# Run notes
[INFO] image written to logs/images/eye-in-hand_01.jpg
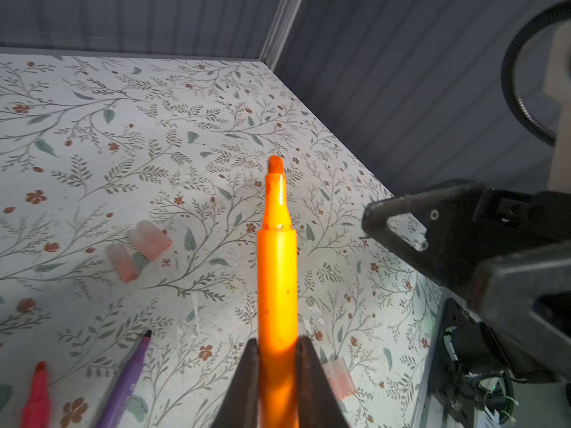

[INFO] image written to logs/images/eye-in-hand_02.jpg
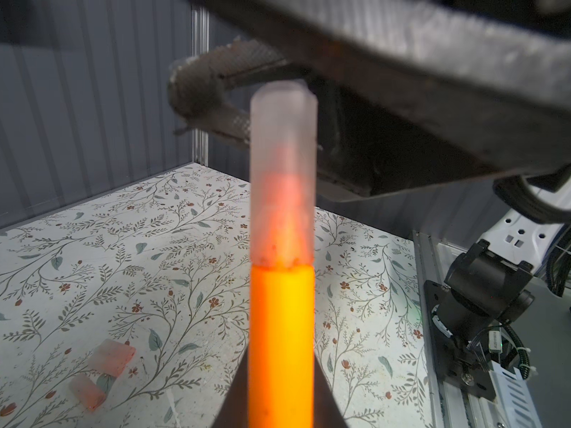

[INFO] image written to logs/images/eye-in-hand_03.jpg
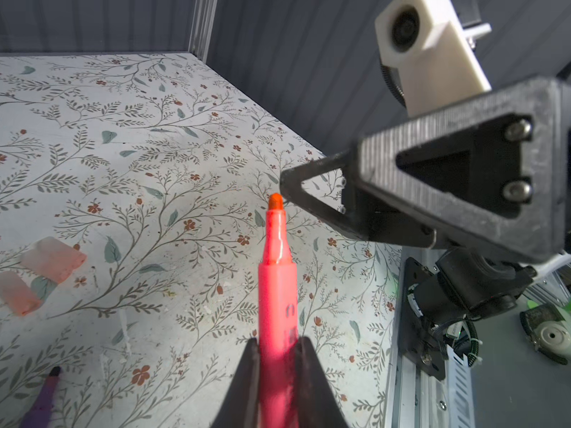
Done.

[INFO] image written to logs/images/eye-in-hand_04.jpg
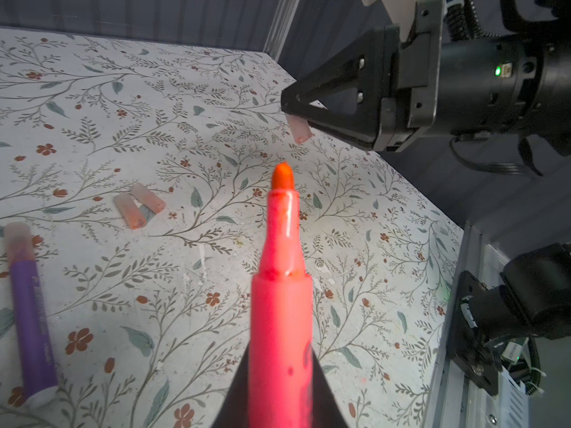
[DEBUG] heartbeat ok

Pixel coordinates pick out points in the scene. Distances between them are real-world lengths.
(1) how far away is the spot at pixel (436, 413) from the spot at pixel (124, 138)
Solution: 48.4 centimeters
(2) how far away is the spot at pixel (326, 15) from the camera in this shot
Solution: 65.2 centimeters
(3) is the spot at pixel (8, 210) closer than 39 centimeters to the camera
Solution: yes
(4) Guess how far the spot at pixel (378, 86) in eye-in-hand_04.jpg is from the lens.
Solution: 16.2 centimeters
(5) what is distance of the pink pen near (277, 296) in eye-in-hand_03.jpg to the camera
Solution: 8.7 centimeters
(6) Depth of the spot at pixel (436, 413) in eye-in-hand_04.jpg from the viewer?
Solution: 27.3 centimeters
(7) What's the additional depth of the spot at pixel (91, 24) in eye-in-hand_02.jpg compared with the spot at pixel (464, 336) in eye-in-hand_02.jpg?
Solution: 8.6 centimeters
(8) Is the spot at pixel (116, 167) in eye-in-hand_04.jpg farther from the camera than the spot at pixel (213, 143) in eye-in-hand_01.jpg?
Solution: no
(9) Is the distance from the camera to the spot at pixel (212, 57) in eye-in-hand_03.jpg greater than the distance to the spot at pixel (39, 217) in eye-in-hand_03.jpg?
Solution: yes
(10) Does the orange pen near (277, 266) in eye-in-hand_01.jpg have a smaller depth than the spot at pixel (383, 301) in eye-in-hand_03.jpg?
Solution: yes
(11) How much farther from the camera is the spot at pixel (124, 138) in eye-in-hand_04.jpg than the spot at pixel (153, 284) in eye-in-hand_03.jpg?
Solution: 5.5 centimeters
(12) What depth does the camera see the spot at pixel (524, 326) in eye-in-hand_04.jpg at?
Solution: 31.7 centimeters
